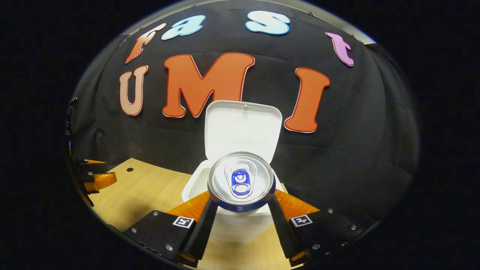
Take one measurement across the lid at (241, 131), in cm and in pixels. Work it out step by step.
True size ≈ 18.8 cm
Edges: (204, 129), (279, 133)
Size in pixels = √((279 - 204)² + (133 - 129)²) = 75 px
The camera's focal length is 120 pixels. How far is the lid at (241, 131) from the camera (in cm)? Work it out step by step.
Depth = focal length × true size / size in pixels = 120 × 18.8 / 75 = 30.1 cm
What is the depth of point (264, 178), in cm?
9.8
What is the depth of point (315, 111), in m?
0.402
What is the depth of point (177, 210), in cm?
8.1
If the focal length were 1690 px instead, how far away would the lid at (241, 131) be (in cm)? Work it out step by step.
Depth = focal length × true size / size in pixels = 1690 × 18.8 / 75 = 423.6 cm
